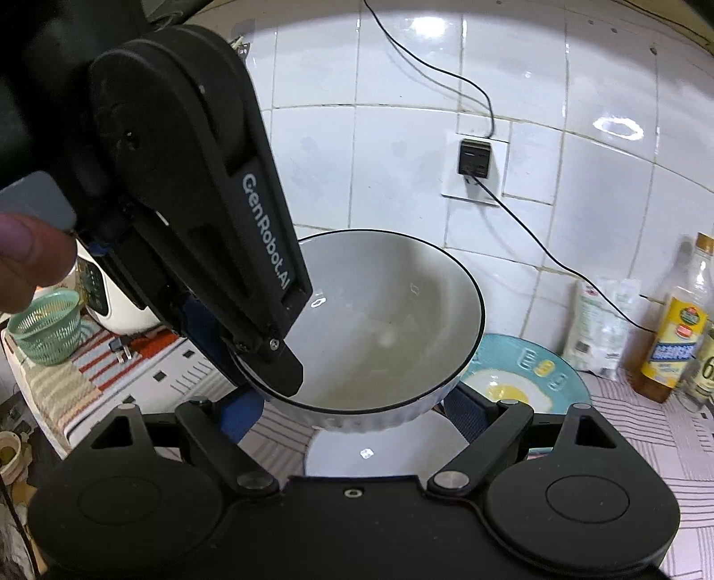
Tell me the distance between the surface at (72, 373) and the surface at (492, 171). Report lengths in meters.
0.685
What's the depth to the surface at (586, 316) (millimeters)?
396
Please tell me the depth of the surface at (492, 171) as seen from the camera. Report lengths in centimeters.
40.8
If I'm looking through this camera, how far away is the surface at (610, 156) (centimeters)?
32.4
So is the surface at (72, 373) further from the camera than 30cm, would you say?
yes
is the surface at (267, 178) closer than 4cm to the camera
no
